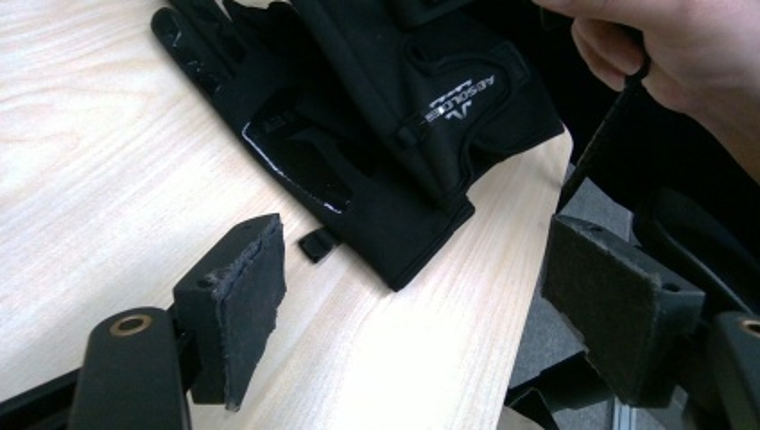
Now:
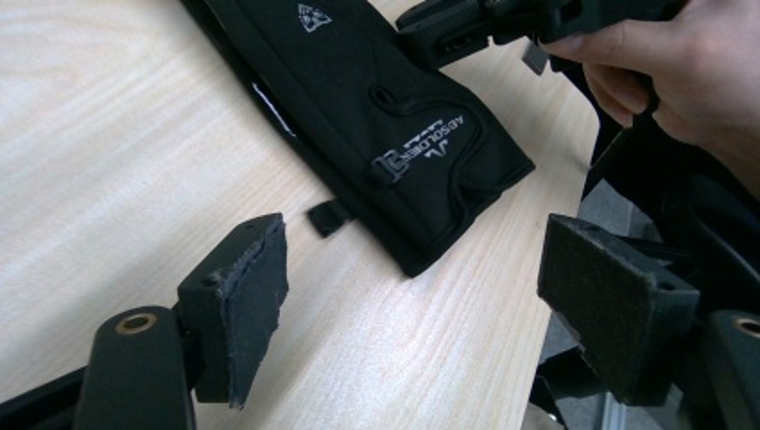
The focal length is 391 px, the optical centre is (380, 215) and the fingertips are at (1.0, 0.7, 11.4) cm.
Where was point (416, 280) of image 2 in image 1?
[400, 293]
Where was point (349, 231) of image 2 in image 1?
[336, 254]
